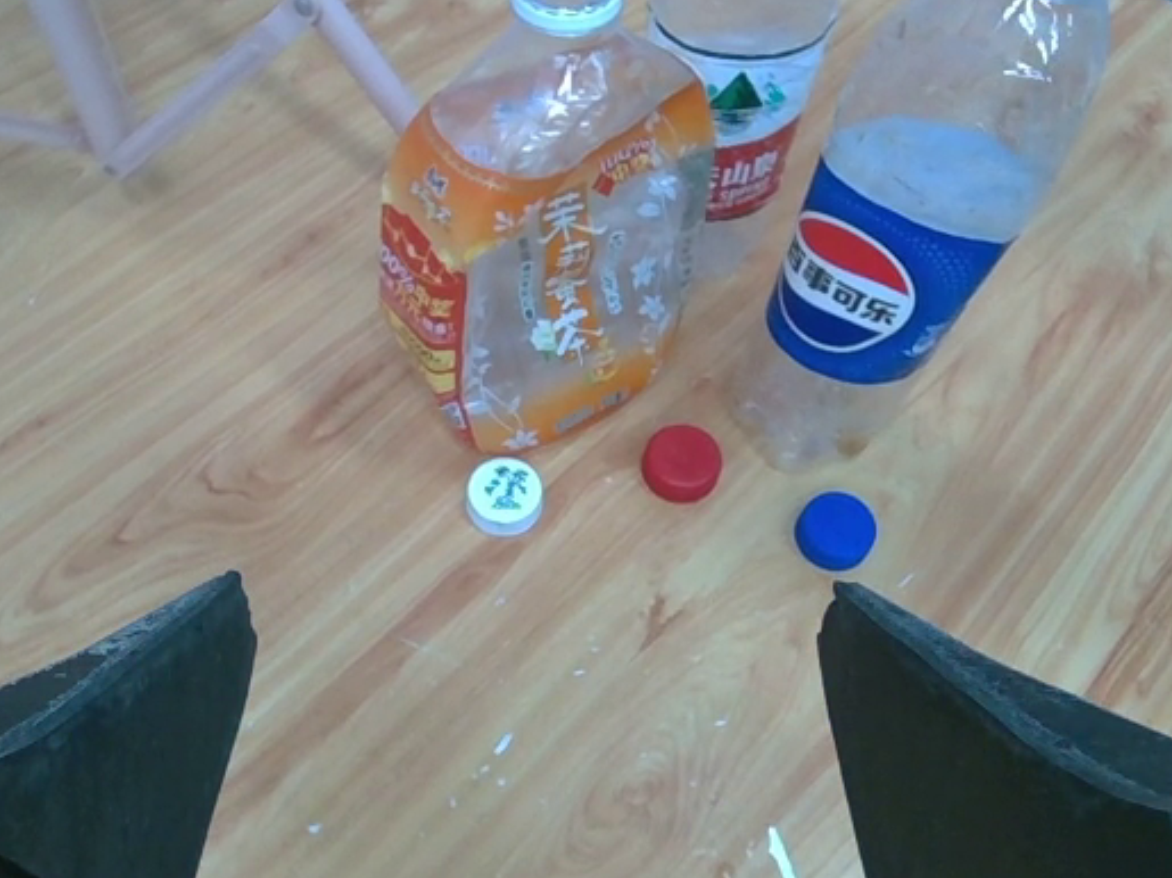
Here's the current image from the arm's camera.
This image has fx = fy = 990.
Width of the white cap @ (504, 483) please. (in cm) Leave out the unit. 2.9
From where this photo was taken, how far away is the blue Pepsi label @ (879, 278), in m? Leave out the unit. 0.301
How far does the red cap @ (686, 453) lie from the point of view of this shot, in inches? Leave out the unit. 15.7
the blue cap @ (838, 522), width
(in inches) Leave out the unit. 1.2
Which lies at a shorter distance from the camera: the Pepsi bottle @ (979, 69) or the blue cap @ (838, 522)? Pepsi bottle
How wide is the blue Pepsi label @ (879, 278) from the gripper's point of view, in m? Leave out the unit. 0.056
